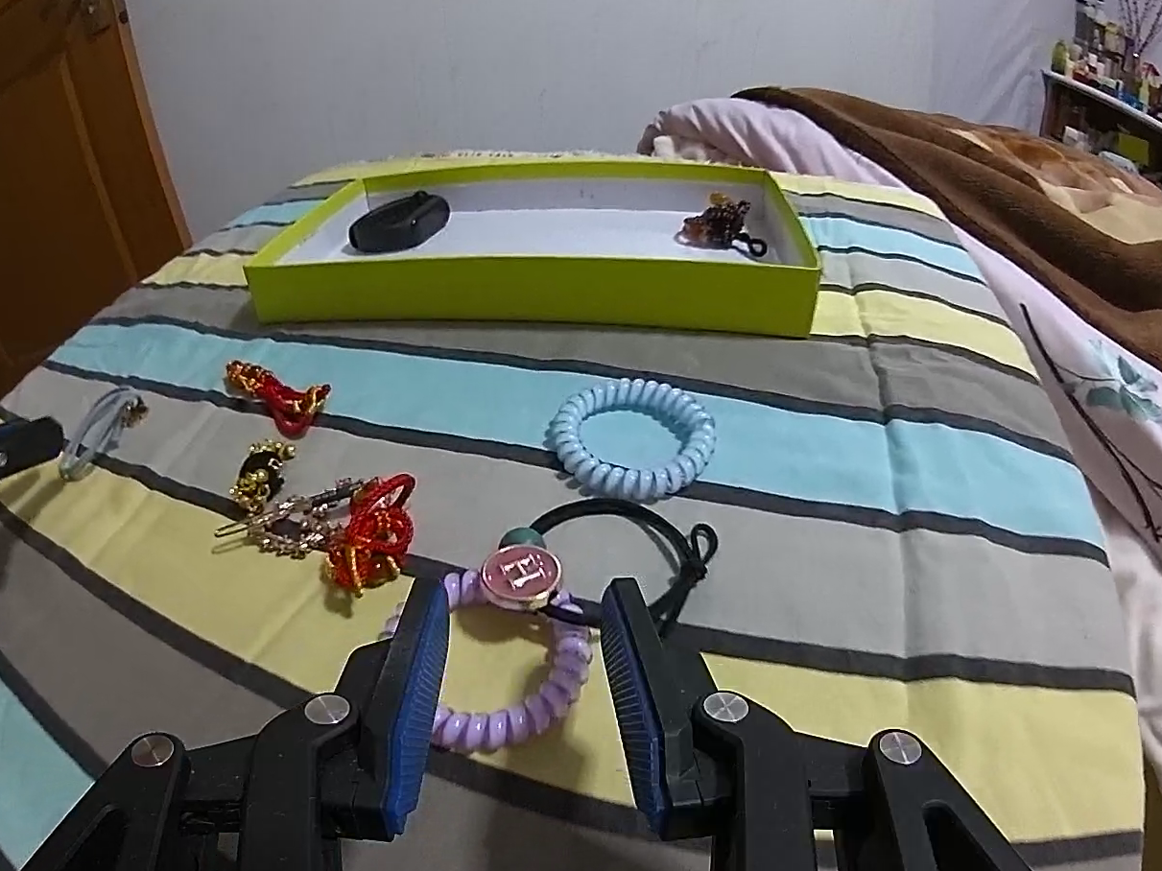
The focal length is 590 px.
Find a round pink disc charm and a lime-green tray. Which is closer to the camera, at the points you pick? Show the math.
Round pink disc charm: pixel (521, 576), depth ~ 14.6 cm
Lime-green tray: pixel (542, 239), depth ~ 32.8 cm
Compare the depths: 14.6 < 32.8
Closer: round pink disc charm
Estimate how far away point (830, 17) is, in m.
1.073
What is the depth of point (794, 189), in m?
0.370
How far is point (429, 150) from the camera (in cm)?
123.3
